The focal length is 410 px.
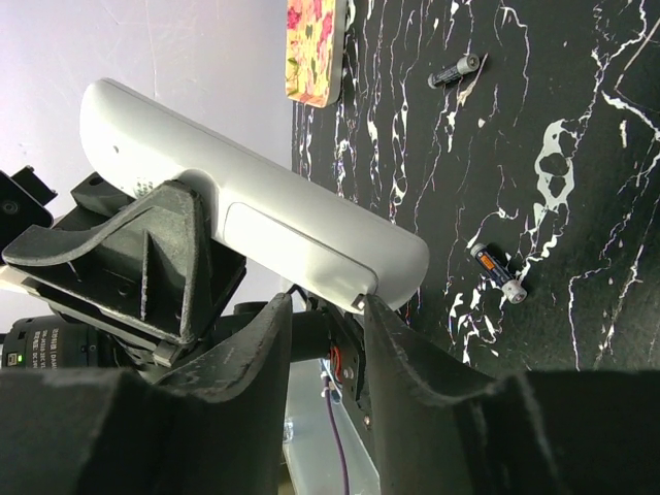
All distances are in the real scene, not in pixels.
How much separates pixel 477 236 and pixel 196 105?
54.9 centimetres

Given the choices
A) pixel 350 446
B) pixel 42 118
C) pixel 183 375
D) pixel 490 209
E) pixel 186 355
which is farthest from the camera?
pixel 42 118

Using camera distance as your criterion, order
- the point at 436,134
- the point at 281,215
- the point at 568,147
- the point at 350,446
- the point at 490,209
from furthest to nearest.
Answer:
the point at 350,446 > the point at 436,134 > the point at 490,209 > the point at 568,147 > the point at 281,215

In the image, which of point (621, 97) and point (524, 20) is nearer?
point (621, 97)

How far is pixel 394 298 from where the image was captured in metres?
0.148

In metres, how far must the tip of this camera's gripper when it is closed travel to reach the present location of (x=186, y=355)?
0.105

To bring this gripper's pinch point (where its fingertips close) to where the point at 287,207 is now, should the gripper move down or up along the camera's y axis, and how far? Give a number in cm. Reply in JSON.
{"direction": "up", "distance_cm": 3.5}

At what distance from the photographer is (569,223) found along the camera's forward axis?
0.193 meters

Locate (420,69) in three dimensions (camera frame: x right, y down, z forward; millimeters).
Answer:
(65, -138, 305)

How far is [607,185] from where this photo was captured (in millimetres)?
174

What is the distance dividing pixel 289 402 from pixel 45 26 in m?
0.769

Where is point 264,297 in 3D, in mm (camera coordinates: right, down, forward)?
(-143, 94, 831)

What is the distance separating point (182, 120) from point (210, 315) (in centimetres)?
9.1

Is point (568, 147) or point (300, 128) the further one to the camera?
point (300, 128)

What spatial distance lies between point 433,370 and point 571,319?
0.500ft

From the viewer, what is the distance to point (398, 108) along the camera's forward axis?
1.116 ft

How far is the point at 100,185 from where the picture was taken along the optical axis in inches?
8.57

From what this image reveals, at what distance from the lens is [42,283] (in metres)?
0.198

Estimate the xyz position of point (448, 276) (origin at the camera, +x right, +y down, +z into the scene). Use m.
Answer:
(0.082, 0.018, 0.291)

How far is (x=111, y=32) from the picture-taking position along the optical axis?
57.7cm

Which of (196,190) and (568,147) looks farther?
(568,147)

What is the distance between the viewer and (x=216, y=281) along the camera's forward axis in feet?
0.641

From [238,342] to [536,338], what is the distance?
0.181 metres

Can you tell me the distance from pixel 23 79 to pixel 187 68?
0.736 feet

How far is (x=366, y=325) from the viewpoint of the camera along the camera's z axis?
0.139 metres

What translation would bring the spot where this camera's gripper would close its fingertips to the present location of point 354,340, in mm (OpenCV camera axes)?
(25, 81, 309)

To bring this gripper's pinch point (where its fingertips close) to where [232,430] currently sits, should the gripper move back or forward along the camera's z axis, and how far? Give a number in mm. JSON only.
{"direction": "back", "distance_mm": 87}
